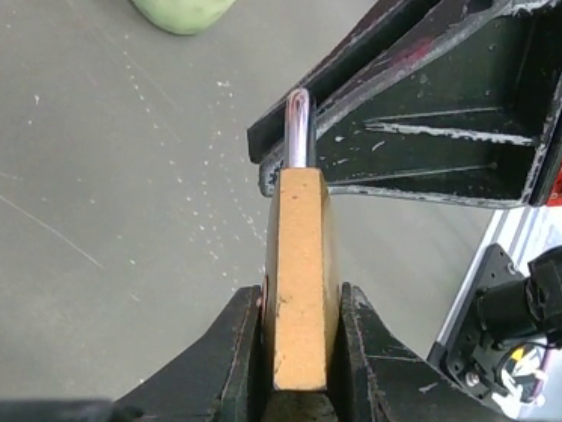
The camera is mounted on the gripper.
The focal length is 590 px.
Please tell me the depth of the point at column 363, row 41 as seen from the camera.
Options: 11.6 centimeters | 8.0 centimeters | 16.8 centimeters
16.8 centimeters
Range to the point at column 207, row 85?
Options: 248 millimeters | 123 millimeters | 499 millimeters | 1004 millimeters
499 millimeters
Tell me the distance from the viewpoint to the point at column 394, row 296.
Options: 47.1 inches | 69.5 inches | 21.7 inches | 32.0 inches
21.7 inches
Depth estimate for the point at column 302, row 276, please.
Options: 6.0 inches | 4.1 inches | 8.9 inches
4.1 inches
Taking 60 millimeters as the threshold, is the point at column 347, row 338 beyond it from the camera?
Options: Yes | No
Yes
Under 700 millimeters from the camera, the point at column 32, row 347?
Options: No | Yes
Yes
